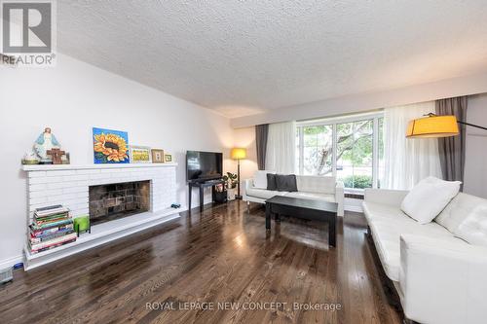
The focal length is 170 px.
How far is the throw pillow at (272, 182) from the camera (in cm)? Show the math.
Endpoints: (271, 173), (271, 190)
True size ≈ 39.5 cm
Size in the image = 190 - 173 = 17 px
Distance = focal length × true size / size in the image = 170 × 39.5 / 17 = 395.0 cm
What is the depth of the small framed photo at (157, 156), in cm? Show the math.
Endpoints: (157, 148), (157, 163)
True size ≈ 26.2 cm
Size in the image = 163 - 148 = 15 px
Distance = focal length × true size / size in the image = 170 × 26.2 / 15 = 296.9 cm
